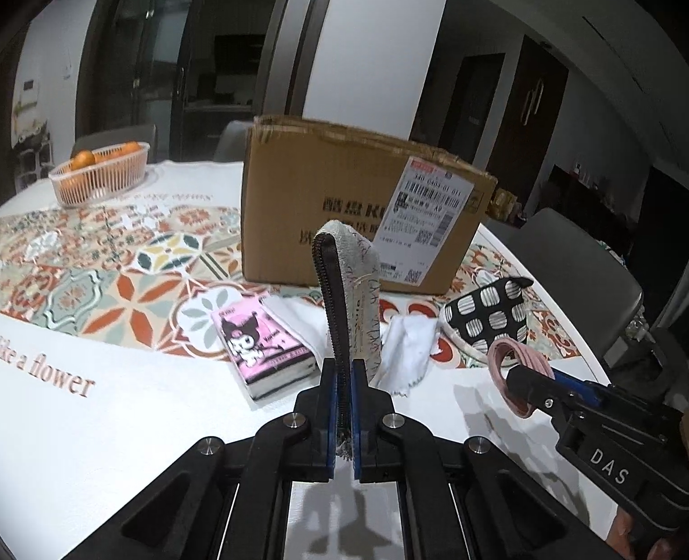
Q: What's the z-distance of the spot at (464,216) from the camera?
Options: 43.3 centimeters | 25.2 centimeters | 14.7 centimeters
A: 25.2 centimeters
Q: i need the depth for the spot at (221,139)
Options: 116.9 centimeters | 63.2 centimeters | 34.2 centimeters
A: 63.2 centimeters
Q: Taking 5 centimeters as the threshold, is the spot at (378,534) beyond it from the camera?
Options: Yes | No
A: Yes
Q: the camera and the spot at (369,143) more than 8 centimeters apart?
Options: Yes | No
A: Yes
